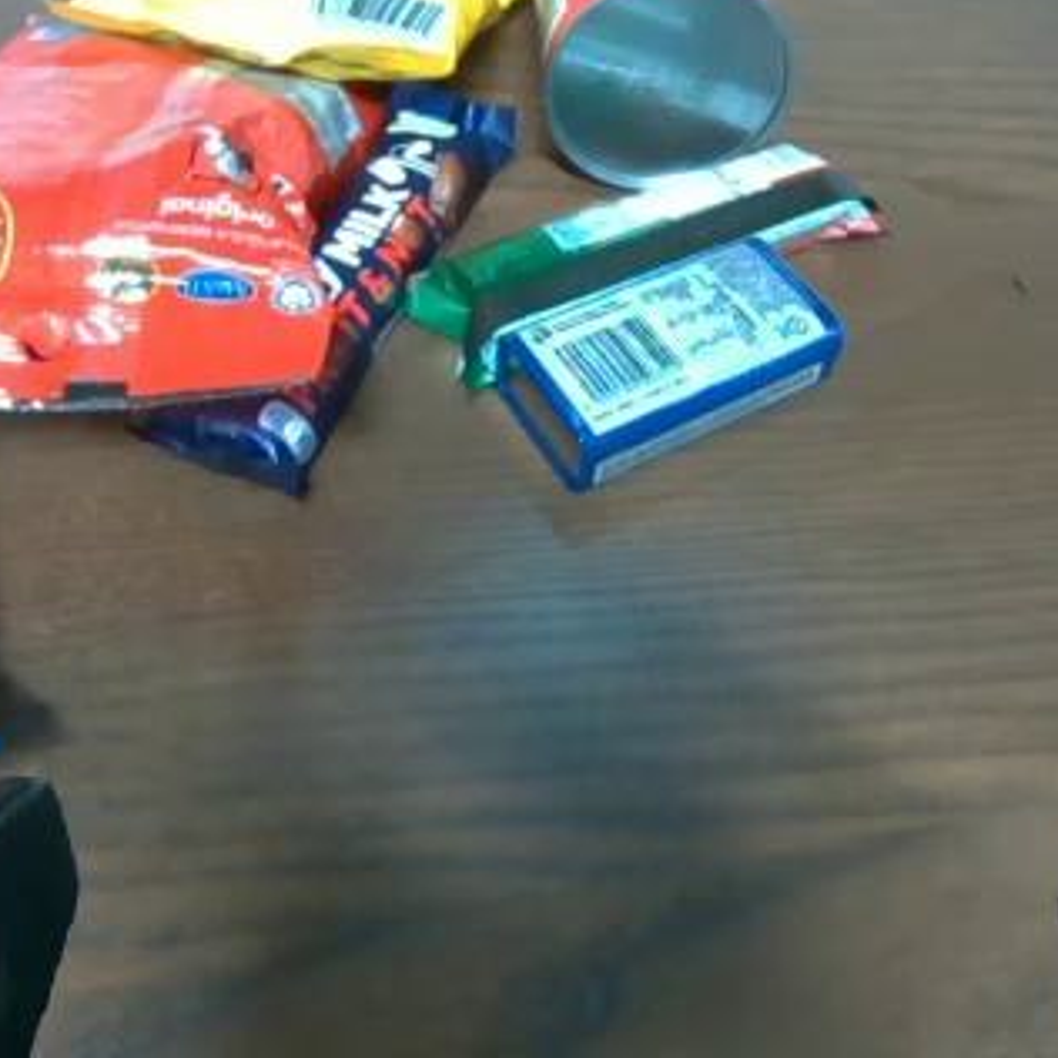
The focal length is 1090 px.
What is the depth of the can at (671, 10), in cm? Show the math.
True size: about 6.0 cm
Edges: (539, 25), (769, 0)
Apparent size = sqrt((769 - 539)^2 + (25 - 0)^2) = 231 px
Depth = focal length * true size / apparent size = 1090 * 6.0 / 231 = 28.3 cm
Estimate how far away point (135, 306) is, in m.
0.214
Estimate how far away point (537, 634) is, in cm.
23.2
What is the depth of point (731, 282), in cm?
26.9
